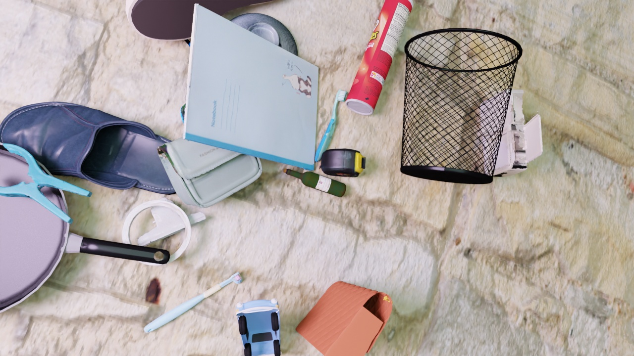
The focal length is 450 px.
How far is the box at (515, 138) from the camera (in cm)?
75.6
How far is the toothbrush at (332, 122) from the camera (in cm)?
76.0
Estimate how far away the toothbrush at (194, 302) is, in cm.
67.2
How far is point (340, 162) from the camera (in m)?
0.71
